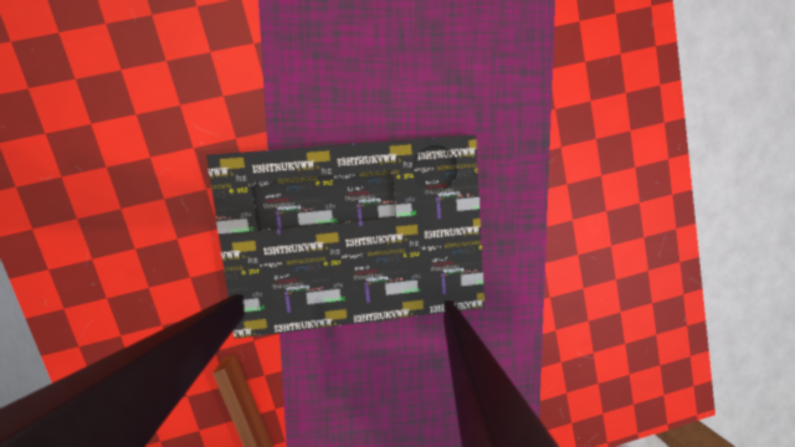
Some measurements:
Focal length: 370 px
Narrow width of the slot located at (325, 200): 3.5 cm
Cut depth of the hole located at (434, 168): 0.6 cm
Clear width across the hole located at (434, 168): 3.4 cm
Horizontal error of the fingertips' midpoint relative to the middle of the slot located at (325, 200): 4.3 cm
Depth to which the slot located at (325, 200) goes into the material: 0.6 cm
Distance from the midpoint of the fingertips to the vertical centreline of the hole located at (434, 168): 9.0 cm
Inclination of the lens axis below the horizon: 80 degrees
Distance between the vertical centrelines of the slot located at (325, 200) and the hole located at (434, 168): 8.3 cm
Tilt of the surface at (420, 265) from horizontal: 0 degrees
